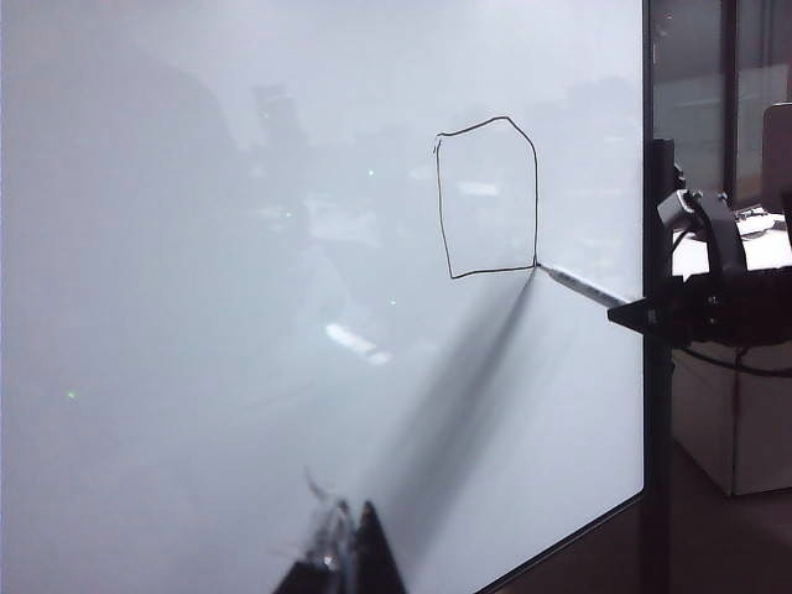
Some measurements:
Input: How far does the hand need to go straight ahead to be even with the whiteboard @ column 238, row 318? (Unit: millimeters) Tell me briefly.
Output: The whiteboard @ column 238, row 318: 319 mm.
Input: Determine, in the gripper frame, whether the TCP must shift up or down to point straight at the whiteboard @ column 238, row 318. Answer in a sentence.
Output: Move the gripper down.
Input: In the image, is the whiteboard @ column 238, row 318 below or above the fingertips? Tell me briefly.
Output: The whiteboard @ column 238, row 318 appears above the fingertips in the image.
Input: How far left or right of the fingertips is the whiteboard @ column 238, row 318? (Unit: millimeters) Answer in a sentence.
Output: That's 128 mm to the left.
